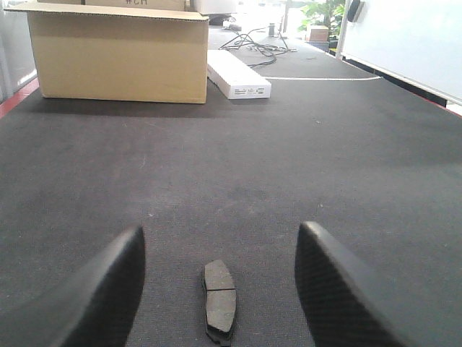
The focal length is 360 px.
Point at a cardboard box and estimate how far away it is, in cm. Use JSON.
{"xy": [97, 52], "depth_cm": 94.4}
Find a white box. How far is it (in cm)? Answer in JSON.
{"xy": [234, 79], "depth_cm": 113.8}
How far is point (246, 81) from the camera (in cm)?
112.7
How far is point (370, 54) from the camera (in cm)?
161.5
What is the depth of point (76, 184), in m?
0.604
